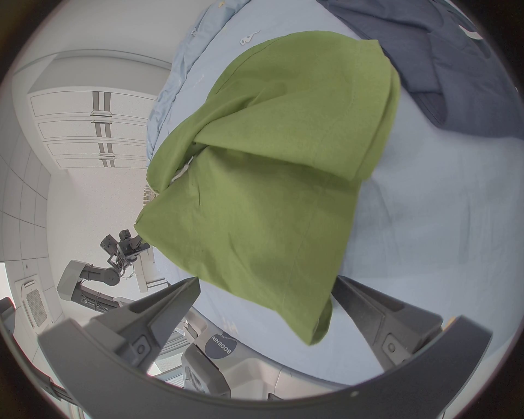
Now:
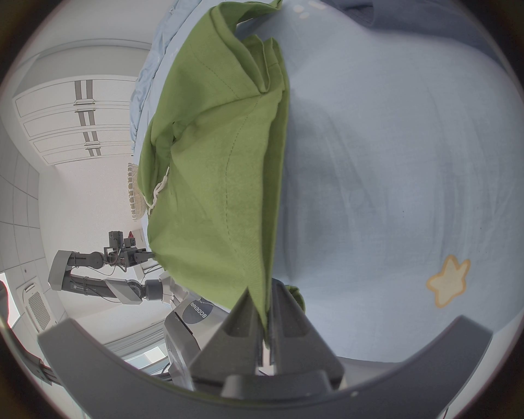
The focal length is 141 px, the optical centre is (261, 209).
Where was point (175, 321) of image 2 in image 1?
[197, 355]
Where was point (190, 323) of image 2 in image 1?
[214, 358]
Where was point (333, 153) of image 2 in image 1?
[384, 251]
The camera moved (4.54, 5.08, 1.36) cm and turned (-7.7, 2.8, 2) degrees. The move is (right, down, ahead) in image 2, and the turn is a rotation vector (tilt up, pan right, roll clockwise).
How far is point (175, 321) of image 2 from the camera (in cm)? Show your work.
Match in image 1: (197, 355)
Lens distortion: too large to triangulate
Estimated depth ≈ 22.4 cm
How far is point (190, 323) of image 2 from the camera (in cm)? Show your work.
Match in image 1: (214, 358)
Lens distortion: too large to triangulate
Estimated depth ≈ 21.5 cm
